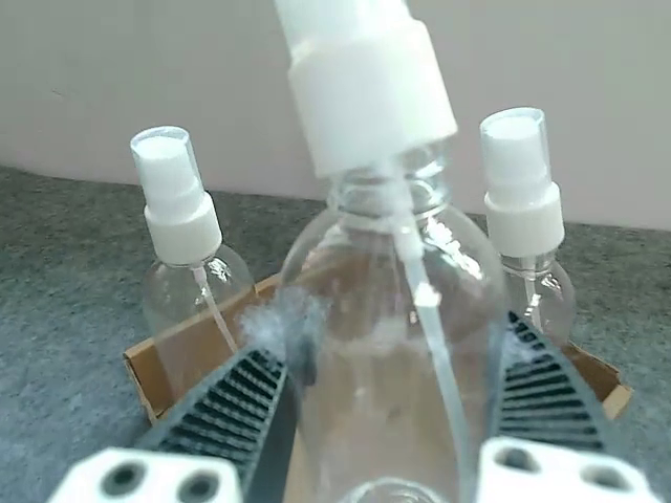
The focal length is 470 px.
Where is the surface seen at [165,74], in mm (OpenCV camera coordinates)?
(-129, -133, 360)

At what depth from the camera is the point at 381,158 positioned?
0.265 ft

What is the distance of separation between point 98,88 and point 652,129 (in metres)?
0.403

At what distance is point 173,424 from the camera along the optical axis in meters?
0.091

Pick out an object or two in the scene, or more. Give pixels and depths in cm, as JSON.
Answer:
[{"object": "held bottle", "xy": [388, 346], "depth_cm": 9.6}]

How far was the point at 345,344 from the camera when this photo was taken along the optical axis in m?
0.099

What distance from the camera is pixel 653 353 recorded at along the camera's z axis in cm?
26.4

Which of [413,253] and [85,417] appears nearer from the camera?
[413,253]

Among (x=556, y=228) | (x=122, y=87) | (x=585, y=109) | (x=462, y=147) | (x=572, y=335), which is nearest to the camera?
(x=556, y=228)

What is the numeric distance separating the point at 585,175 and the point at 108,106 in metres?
0.368

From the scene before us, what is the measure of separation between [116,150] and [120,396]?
23.8 centimetres

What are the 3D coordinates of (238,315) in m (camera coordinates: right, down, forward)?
(-0.039, 0.026, 0.190)

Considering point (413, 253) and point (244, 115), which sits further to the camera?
point (244, 115)

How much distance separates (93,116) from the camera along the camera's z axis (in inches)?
15.59

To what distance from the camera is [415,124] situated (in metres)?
0.079

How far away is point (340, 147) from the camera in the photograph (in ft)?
0.264

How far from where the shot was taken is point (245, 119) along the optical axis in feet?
1.200

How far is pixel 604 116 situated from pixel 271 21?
22.7 cm
